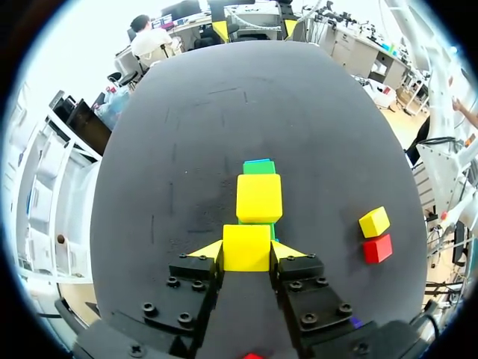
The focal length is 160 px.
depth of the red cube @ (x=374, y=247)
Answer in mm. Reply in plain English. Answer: The camera is separated from the red cube @ (x=374, y=247) by 137 millimeters.
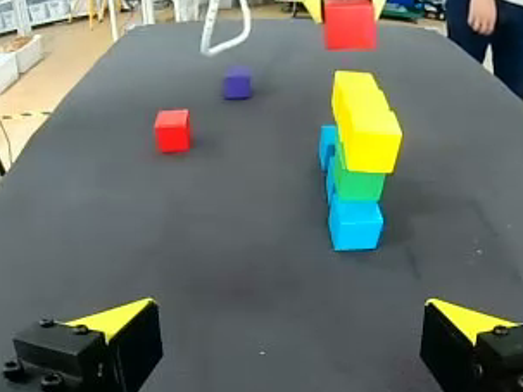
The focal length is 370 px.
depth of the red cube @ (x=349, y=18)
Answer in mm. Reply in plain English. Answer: The camera is separated from the red cube @ (x=349, y=18) by 210 millimeters.
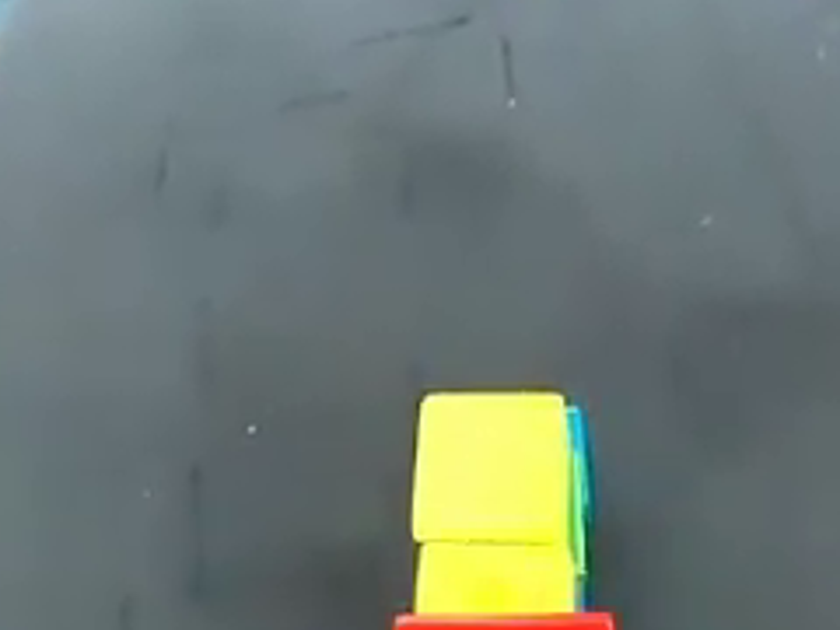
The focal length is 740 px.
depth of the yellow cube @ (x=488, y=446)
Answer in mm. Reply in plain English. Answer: The camera is separated from the yellow cube @ (x=488, y=446) by 153 millimeters.
